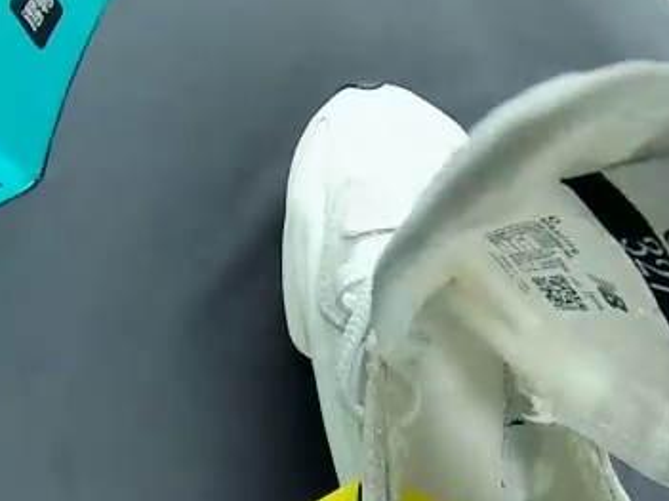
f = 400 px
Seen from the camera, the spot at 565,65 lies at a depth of 25 cm.
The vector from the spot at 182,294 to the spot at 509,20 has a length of 31 cm.
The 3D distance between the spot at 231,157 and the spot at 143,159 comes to 6 cm.
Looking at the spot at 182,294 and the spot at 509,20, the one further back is the spot at 509,20.
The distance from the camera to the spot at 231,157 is 22 cm.
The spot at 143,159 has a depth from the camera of 22 cm.
